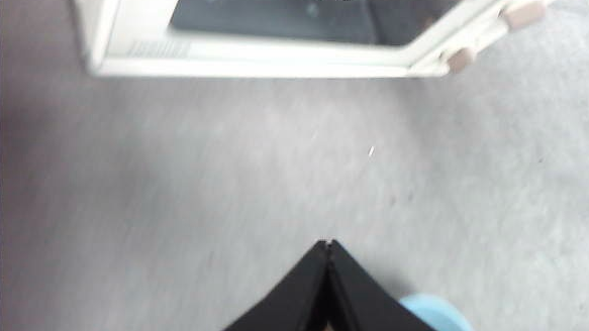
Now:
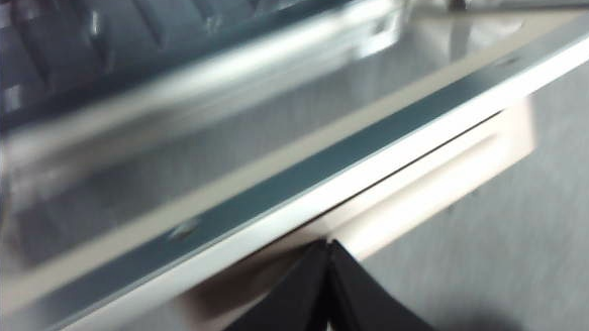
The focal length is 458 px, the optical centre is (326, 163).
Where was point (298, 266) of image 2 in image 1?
on the gripper
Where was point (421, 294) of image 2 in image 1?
[362, 249]
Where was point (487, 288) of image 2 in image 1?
[404, 262]
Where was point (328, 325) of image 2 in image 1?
on the gripper
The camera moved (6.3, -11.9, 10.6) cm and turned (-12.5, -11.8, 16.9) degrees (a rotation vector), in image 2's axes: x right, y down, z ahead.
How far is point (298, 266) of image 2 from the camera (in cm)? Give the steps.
In image 1: it moves with the camera, so can't triangulate
Depth: about 11.1 cm
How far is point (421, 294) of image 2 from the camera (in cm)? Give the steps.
In image 1: (362, 249)
Lens distortion: small
Corrected for the turn = (362, 249) rotated by (12.5, 11.8, -16.9) degrees = (467, 122)
Parallax in y = 122 - 294 = -172 px
Pixels from centre = 122 - 163 = -41 px
Depth = (focal length * move down - pixels from centre * move ahead) / parallax = (458 * (-11.9) - (-41) * 10.6) / (-172) = (-5450.2 - (-434.6)) / (-172) = -5015.6 / (-172) = 29.2 cm
